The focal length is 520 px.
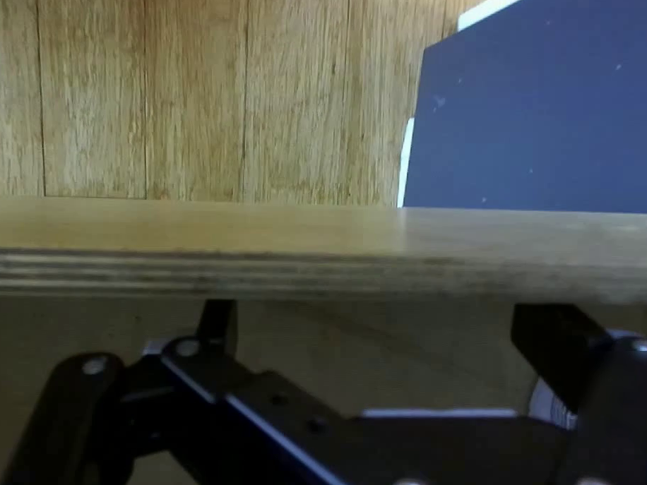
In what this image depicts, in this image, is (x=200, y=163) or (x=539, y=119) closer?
(x=539, y=119)

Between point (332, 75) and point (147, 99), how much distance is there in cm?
25.8

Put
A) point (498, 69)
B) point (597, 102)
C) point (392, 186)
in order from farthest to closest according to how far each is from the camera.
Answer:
point (392, 186)
point (498, 69)
point (597, 102)

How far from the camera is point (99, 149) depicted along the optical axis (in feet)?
2.281

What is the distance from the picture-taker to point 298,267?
113 millimetres

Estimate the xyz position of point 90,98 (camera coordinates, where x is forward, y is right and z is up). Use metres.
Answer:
(0.681, -0.318, 0.197)

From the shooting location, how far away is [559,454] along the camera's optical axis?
8.4 centimetres

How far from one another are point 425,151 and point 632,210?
0.323m

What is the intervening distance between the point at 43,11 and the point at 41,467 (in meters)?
0.741

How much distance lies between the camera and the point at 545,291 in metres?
0.128

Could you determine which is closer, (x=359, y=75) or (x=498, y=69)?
(x=498, y=69)

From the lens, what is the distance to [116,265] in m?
0.106

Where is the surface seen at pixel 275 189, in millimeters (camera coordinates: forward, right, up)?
(747, -71, 77)

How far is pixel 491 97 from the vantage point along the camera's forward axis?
0.461 meters

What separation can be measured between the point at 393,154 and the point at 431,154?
0.183 metres

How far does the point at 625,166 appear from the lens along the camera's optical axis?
0.993 feet

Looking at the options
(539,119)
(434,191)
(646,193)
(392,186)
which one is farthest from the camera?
(392,186)

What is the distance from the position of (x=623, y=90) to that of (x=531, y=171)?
0.306 ft

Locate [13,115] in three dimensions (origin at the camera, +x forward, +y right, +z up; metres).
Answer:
(0.668, -0.421, 0.173)

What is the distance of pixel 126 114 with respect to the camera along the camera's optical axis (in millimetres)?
693

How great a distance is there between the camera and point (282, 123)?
2.400 feet

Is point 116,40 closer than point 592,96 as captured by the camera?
No
